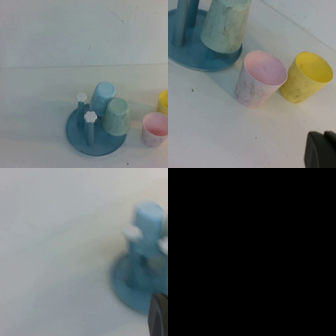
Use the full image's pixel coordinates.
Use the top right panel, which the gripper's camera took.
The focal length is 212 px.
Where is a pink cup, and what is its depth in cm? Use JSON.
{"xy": [257, 85], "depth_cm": 33.8}
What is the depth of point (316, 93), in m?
0.486
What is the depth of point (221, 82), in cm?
41.7
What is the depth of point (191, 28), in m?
0.481
